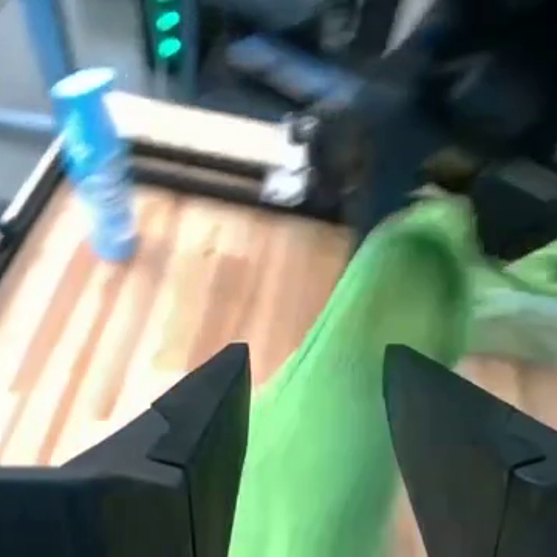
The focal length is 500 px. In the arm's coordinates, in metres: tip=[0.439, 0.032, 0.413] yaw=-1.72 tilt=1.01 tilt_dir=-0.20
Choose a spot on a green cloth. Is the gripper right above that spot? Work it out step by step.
Green cloth: pixel (359, 386)
Going straight down, the gripper lands: below the picture
Gap right in the picture ≈ 0.016 m
Gap up in the picture ≈ 0.014 m
Picture right, in the arm's axes = (cos(yaw), sin(yaw)) = (cos(-1.72), sin(-1.72)) = (-0.149, -0.989)
Picture up, in the arm's axes = (-sin(yaw), cos(yaw)) = (0.989, -0.149)
Move = gap right × picture right + gap up × picture up = 0.016 × (-0.149, -0.989) + 0.014 × (0.989, -0.149) = (0.011, -0.018) m
Target = tip + move = (0.439, 0.032) + (0.011, -0.018) = (0.450, 0.014) m
Distance to move = √(0.011² + (-0.018)²) = 0.021 m
Lined up (within 0.02 m)? 0.021 ≥ 0.02, so no
